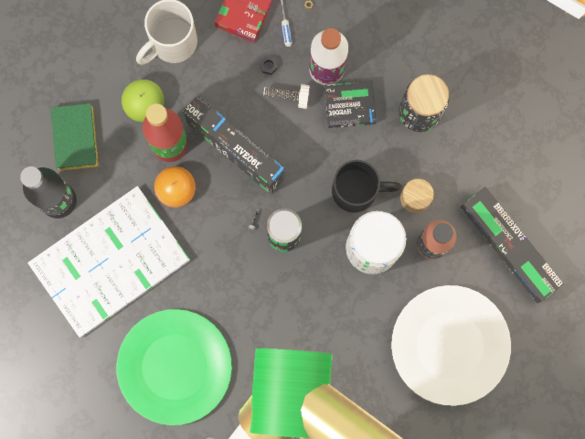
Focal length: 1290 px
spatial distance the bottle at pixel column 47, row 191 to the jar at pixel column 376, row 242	0.50 m.
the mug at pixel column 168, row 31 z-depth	2.13 m.
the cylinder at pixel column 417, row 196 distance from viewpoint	2.05 m.
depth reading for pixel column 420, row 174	2.10 m.
